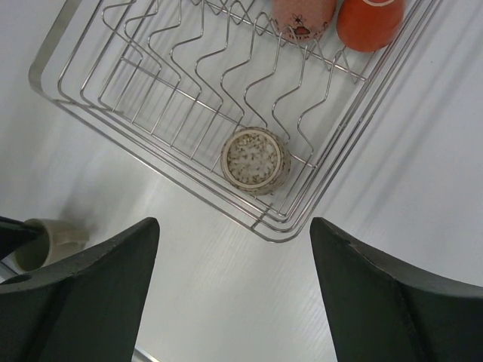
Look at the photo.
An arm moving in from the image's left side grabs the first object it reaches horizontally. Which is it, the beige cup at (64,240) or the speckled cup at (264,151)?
the beige cup

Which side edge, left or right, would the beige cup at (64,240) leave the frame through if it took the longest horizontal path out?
right

